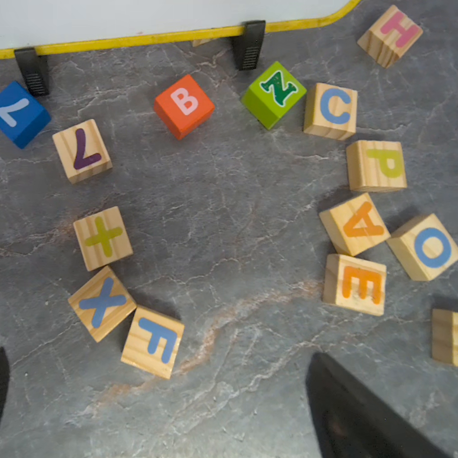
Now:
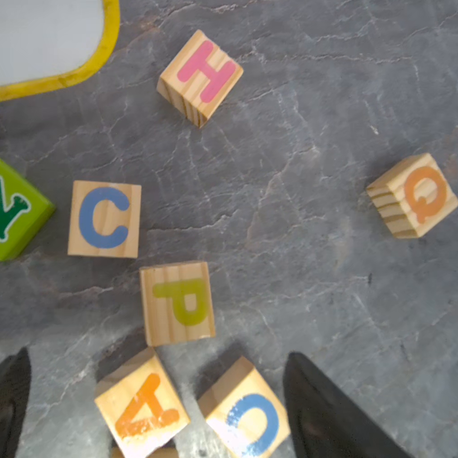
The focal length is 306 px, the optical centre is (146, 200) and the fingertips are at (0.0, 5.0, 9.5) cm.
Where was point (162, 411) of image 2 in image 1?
[373, 225]
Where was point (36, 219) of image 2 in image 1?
[300, 98]
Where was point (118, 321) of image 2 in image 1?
[331, 179]
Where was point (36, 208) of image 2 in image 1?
[300, 92]
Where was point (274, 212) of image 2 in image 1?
[437, 128]
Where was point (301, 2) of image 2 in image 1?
out of view
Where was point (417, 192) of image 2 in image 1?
out of view
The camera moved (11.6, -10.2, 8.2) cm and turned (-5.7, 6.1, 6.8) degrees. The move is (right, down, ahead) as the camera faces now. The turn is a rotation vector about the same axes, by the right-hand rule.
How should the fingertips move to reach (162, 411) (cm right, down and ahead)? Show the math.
Match in image 1: (373, 225)
Lens distortion: small
With the camera's turn undone = (373, 225) rotated by (5.7, -6.1, -6.8) degrees = (326, 171)
Shift in y = 171 − 411 = -240 px
Pixels from centre = 171 − 200 = -29 px
Depth = (focal length × move down − pixels from centre × move ahead) ÷ shift = (306 × (-10.2) − (-29) × 8.2) ÷ (-240) = (-3121.2 − (-237.8)) ÷ (-240) = -2883.4 ÷ (-240) = 12.0 cm
Right of the camera ≈ 0.6 cm
Down from the camera ≈ 7.8 cm
From the fingertips = (right, down, depth) − fingertips = (0.6, 7.8, 12.0) − (0.0, 5.0, 9.5) = (0.6, 2.8, 2.5) cm
Between the fingers? no
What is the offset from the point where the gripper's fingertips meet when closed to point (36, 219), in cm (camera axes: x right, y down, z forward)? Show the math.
Match in image 1: (300, 98)
Lens distortion: small
With the camera's turn undone = (300, 98) rotated by (5.7, -6.1, -6.8) degrees = (252, 53)
Shift in x = 252 − 36 = 216 px
Pixels from centre = 252 − 146 = 106 px
Depth = (focal length × move right − pixels from centre × move ahead) ÷ shift = (306 × 11.6 − 106 × 8.2) ÷ 216 = (3549.6 − 869.2) ÷ 216 = 2680.4 ÷ 216 = 12.4 cm
Right of the camera = (x − centre x) × depth ÷ focal length = (36 − 146) × 12.4 ÷ 306 = -4.5 cm
Down from the camera = (y − centre y) × depth ÷ focal length = (219 − 200) × 12.4 ÷ 306 = 0.8 cm
From the fingertips = (right, down, depth) − fingertips = (-4.5, 0.8, 12.4) − (0.0, 5.0, 9.5) = (-4.5, -4.2, 2.9) cm
Between the fingers? no
